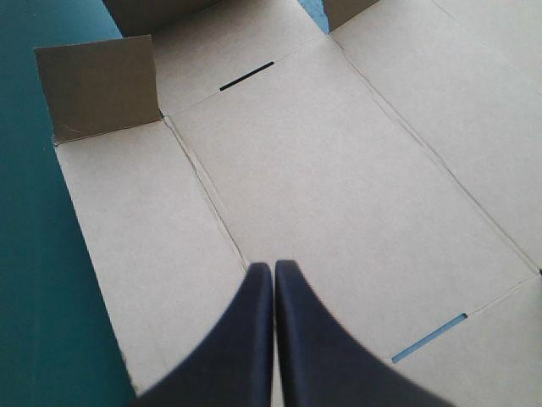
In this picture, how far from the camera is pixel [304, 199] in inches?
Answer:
Approx. 13.0 inches
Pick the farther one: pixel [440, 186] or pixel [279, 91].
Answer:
Pixel [279, 91]
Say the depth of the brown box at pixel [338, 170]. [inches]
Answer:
Approx. 13.3 inches
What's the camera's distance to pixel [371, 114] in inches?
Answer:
Approx. 14.0 inches
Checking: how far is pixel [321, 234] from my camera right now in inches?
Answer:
Approx. 12.5 inches
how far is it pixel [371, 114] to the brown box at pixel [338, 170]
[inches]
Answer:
Approx. 2.4 inches
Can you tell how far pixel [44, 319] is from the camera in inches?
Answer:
Approx. 12.5 inches
